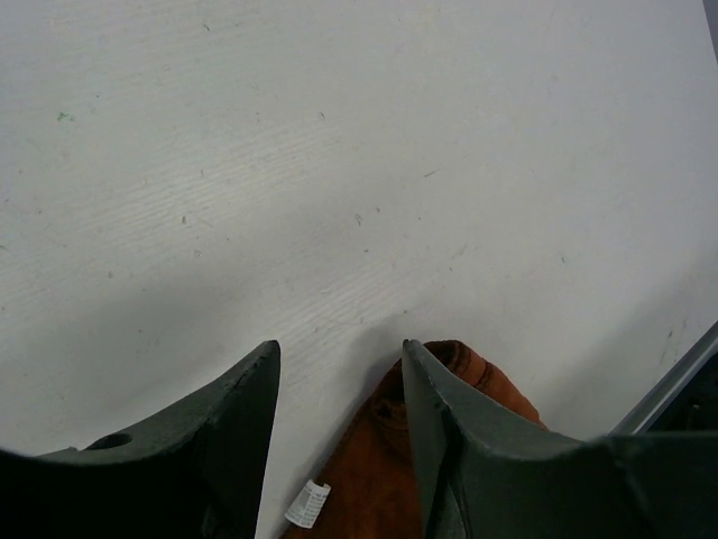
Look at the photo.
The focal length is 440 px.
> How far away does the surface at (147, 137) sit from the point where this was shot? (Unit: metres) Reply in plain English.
Seen from the camera, the surface at (147, 137) lies at a depth of 0.219 metres.
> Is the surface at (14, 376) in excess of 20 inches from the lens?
No
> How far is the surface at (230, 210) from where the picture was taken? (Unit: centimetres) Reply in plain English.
From the lens, the surface at (230, 210) is about 23.8 centimetres away.
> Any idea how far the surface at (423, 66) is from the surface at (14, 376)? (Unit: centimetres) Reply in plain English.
The distance separating the surface at (423, 66) and the surface at (14, 376) is roughly 28.8 centimetres.
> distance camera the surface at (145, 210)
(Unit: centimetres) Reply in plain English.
Relative to the camera, the surface at (145, 210) sits at a depth of 21.9 centimetres.
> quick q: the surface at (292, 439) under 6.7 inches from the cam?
No
